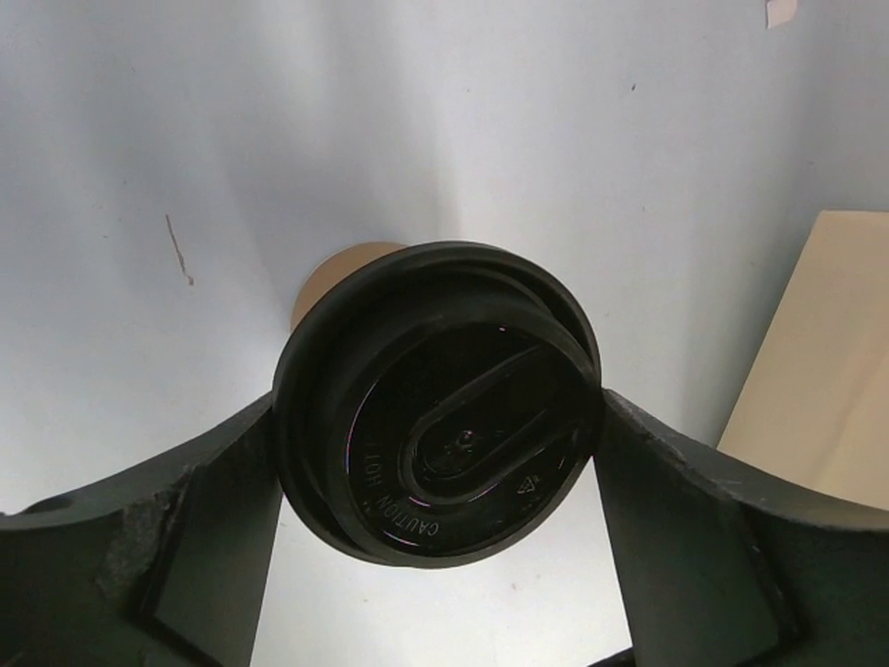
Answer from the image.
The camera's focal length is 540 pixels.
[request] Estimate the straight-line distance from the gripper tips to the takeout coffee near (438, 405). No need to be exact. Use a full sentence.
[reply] The separation between the fingertips and the takeout coffee near (438, 405) measures 3 centimeters.
